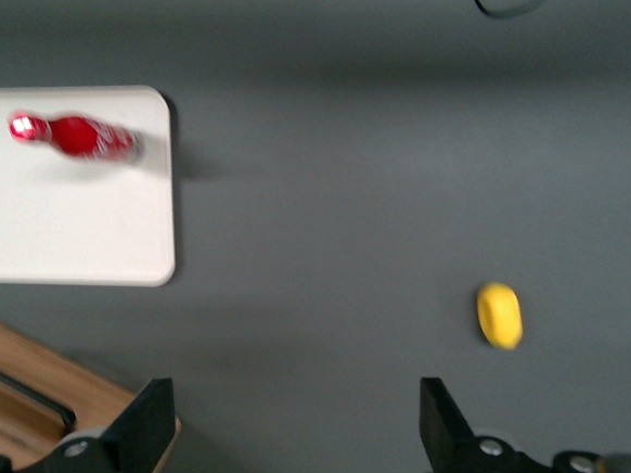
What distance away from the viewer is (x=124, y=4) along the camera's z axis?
565 millimetres

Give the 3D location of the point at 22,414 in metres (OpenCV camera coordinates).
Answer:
(-0.333, 0.203, 0.469)

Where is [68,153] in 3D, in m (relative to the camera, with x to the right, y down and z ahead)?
(-0.272, -0.092, 0.461)

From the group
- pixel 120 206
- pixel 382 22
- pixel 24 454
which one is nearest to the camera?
pixel 24 454

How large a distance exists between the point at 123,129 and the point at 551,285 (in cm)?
61.1

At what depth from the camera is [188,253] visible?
1.936 ft

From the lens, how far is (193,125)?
574mm

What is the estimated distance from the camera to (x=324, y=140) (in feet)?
1.854

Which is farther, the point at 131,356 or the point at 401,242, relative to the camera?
the point at 131,356

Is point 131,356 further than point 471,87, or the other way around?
point 131,356

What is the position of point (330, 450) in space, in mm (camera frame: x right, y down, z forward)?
(21, 314, 604)

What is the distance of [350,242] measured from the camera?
1.887 feet

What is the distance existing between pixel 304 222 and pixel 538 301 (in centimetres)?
33.9

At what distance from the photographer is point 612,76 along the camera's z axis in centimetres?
53.6

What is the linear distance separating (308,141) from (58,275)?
1.342ft

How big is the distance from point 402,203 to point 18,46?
571 mm

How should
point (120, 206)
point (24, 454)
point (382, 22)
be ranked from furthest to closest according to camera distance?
point (120, 206)
point (382, 22)
point (24, 454)

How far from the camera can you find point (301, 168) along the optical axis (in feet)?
1.870

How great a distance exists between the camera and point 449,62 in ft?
1.794

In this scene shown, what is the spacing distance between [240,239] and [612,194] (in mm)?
504

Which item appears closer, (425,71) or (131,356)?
(425,71)

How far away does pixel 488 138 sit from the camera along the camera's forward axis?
1.812 ft

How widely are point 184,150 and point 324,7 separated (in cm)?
26.7
